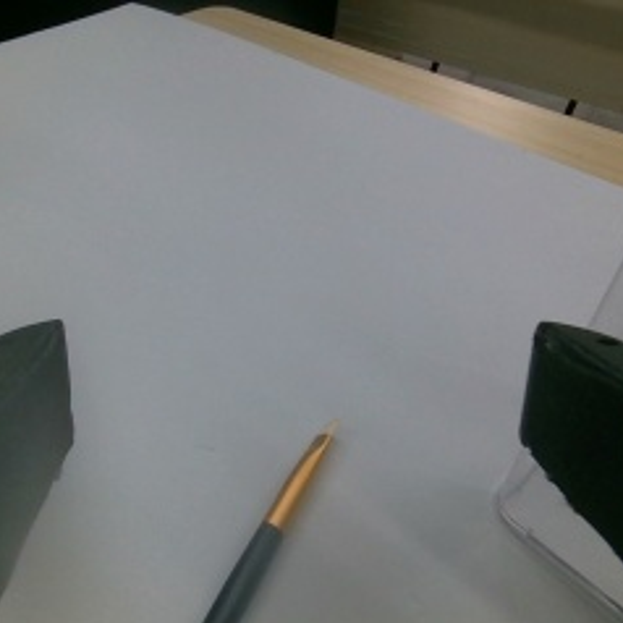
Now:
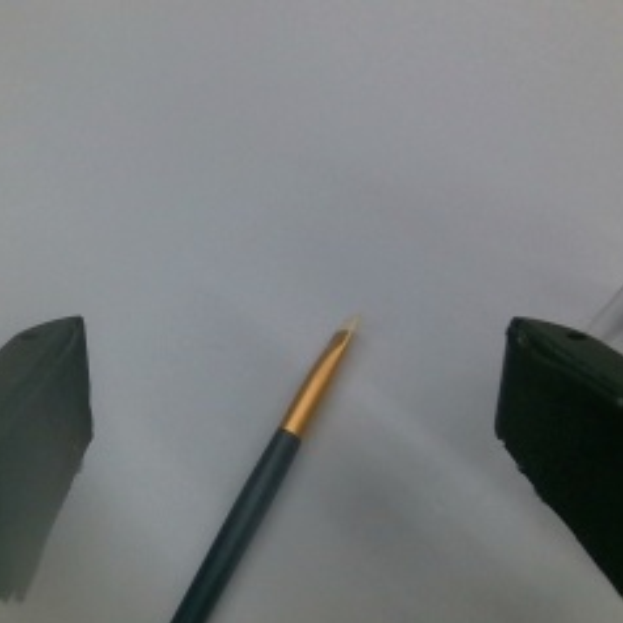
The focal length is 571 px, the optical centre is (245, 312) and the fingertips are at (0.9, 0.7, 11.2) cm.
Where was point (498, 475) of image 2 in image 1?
[469, 571]
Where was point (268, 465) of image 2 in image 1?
[253, 556]
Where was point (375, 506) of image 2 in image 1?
[354, 600]
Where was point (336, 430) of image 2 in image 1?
[317, 528]
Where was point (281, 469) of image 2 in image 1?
[265, 560]
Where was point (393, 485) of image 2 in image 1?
[371, 581]
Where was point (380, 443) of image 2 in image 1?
[359, 540]
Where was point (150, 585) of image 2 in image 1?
out of view
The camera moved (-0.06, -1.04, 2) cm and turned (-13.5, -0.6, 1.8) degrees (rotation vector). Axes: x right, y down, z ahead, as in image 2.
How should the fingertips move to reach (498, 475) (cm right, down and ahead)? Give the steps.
Same point in image 1: (469, 571)
Lens distortion: small
Corrected for the turn = (469, 571) rotated by (13.5, 0.6, -1.8) degrees = (465, 416)
Disparity in y = 416 - 475 = -59 px
Pixels from centre = 416 - 312 = 104 px
Depth = (focal length × move down - pixels from centre × move ahead) / disparity = (571 × (-1.04) - 104 × 2) / (-59) = (-593.84 - 208) / (-59) = -801.84 / (-59) = 13.6 cm
Right of the camera = (x - centre x) × depth / focal length = (498 - 245) × 13.6 / 571 = 6.0 cm
Down from the camera = (y - centre y) × depth / focal length = (475 - 312) × 13.6 / 571 = 3.9 cm
From the fingertips = (right, down, depth) - fingertips = (6.0, 3.9, 13.6) - (0.9, 0.7, 11.2) = (5.1, 3.2, 2.4) cm
Between the fingers? no
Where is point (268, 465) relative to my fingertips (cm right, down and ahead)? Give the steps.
Same point in image 1: (253, 556)
Lens distortion: small
Corrected for the turn = (253, 556) rotated by (13.5, 0.6, -1.8) degrees = (263, 409)
Disparity in y = 409 - 465 = -56 px
Pixels from centre = 409 - 312 = 97 px
Depth = (focal length × move down - pixels from centre × move ahead) / disparity = (571 × (-1.04) - 97 × 2) / (-56) = (-593.84 - 194) / (-56) = -787.84 / (-56) = 14.1 cm
Right of the camera = (x - centre x) × depth / focal length = (268 - 245) × 14.1 / 571 = 0.6 cm
Down from the camera = (y - centre y) × depth / focal length = (465 - 312) × 14.1 / 571 = 3.8 cm
From the fingertips = (right, down, depth) - fingertips = (0.6, 3.8, 14.1) - (0.9, 0.7, 11.2) = (-0.3, 3.1, 2.9) cm
Between the fingers? no
